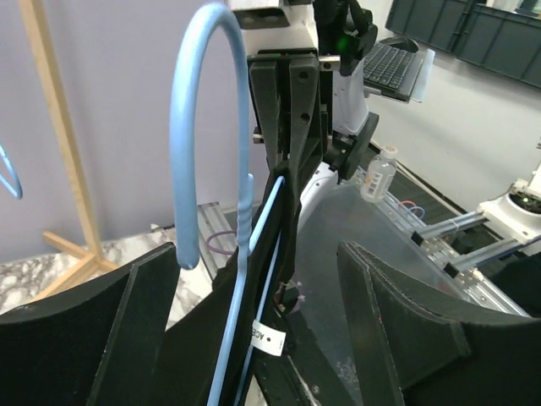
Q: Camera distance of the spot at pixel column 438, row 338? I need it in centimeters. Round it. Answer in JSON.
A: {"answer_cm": 6}
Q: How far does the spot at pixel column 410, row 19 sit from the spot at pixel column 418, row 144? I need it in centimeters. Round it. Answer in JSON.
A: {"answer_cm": 88}
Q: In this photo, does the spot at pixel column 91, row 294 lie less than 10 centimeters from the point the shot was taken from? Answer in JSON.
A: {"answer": true}
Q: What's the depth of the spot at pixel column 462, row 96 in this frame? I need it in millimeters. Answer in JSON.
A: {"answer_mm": 2162}
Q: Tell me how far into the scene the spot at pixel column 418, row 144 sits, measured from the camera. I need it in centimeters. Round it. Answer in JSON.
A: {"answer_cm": 255}
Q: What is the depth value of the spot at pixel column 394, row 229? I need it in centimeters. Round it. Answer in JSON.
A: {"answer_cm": 87}
